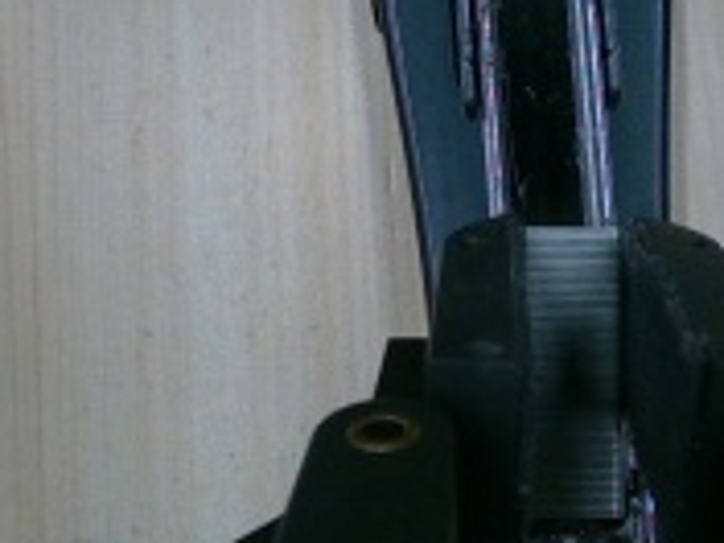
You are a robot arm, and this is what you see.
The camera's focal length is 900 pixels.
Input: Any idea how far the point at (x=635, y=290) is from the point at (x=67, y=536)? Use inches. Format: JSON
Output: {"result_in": 5}
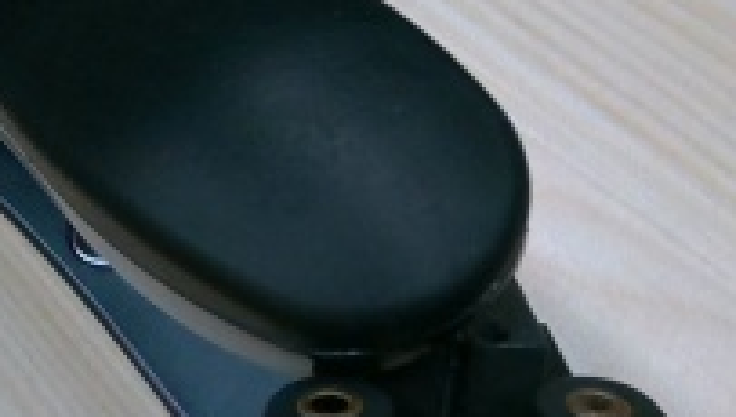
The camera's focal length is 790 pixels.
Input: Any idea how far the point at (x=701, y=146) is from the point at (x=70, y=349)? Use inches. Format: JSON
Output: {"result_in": 7}
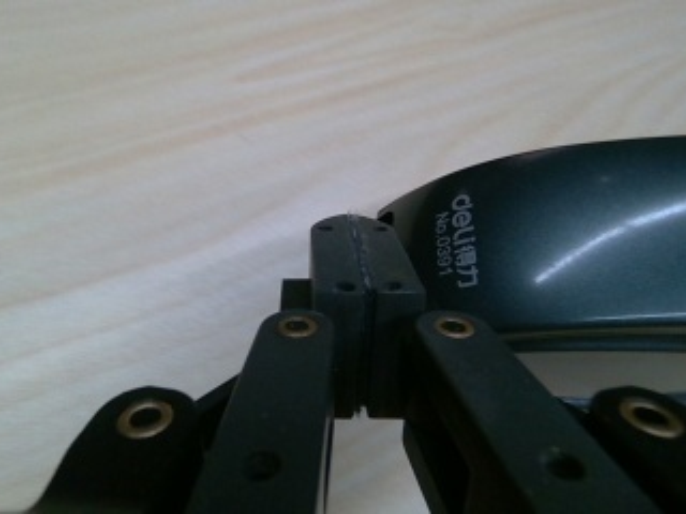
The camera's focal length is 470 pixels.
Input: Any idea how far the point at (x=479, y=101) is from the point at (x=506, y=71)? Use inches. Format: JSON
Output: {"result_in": 1}
